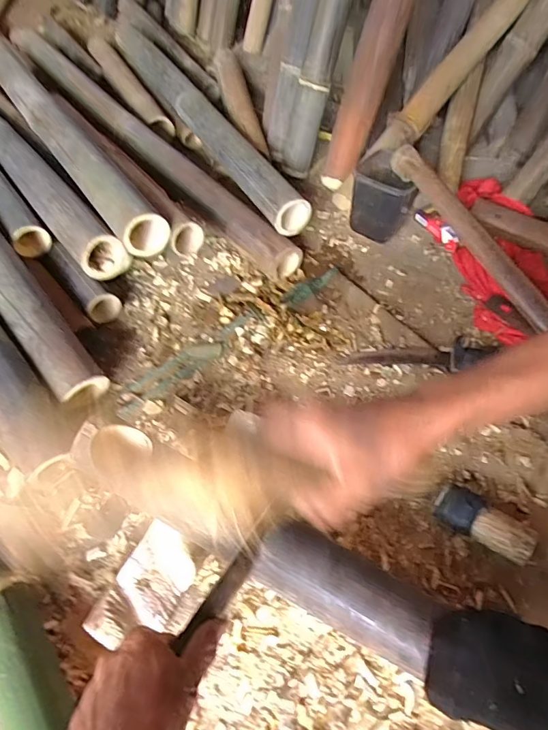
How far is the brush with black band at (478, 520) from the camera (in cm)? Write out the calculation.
Endpoints: (437, 496), (533, 555)
Actual size ≈ 13.6 cm
Apparent size = √((533 − 437)² + (555 − 496)²) = 113 px
Focal length ≈ 450 px
Depth = focal length × actual size / apparent size = 450 × 13.6 / 113 = 54.2 cm
